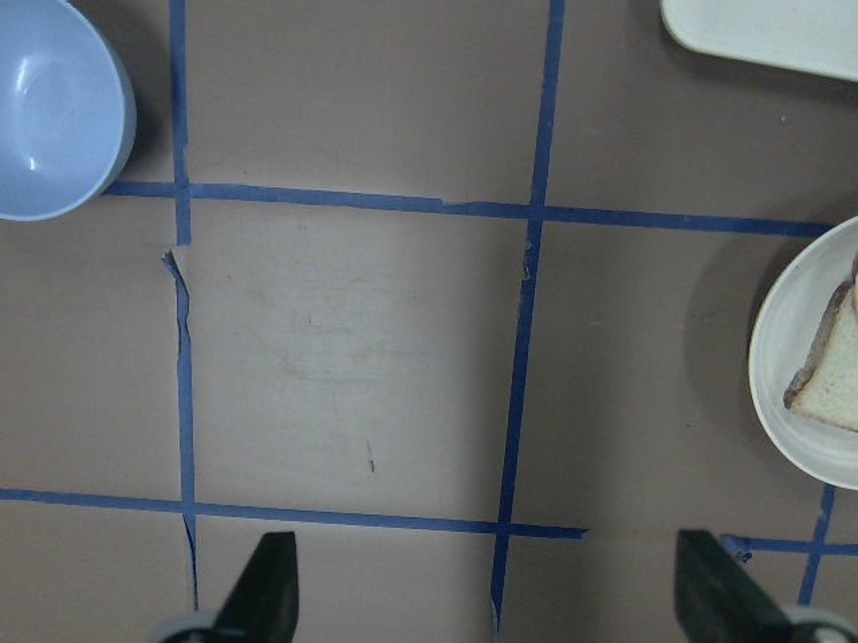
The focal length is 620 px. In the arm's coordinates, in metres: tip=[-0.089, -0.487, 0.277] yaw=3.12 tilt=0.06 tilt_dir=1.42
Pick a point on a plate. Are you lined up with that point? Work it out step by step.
Plate: at (823, 449)
Spot straight below the gripper: (456, 334)
Gap right in the image: about 0.261 m
Gap up in the image: about -0.087 m
Image right, in the arm's axes = (cos(yaw), sin(yaw)) = (cos(3.12), sin(3.12)) = (-1.000, 0.022)
Image up, in the arm's axes = (-sin(yaw), cos(yaw)) = (-0.022, -1.000)
Move = gap right * image right + gap up * image up = 0.261 * (-1.000, 0.022) + (-0.087) * (-0.022, -1.000) = (-0.259, 0.093) m
New position = tip + move = (-0.089, -0.487) + (-0.259, 0.093) = (-0.348, -0.394) m
Length of the move = sqrt((-0.259)^2 + 0.093^2) = 0.275 m
Lined up (within 0.02 m)? 0.275 >= 0.02, so no
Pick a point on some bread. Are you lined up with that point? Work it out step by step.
Bread: at (821, 394)
Spot straight below the gripper: (456, 334)
Gap right in the image: about 0.247 m
Gap up in the image: about -0.043 m
Image right, in the arm's axes = (cos(yaw), sin(yaw)) = (cos(3.12), sin(3.12)) = (-1.000, 0.022)
Image up, in the arm's axes = (-sin(yaw), cos(yaw)) = (-0.022, -1.000)
Move = gap right * image right + gap up * image up = 0.247 * (-1.000, 0.022) + (-0.043) * (-0.022, -1.000) = (-0.246, 0.048) m
New position = tip + move = (-0.089, -0.487) + (-0.246, 0.048) = (-0.335, -0.439) m
Length of the move = sqrt((-0.246)^2 + 0.048^2) = 0.251 m
Lined up (within 0.02 m)? 0.251 >= 0.02, so no
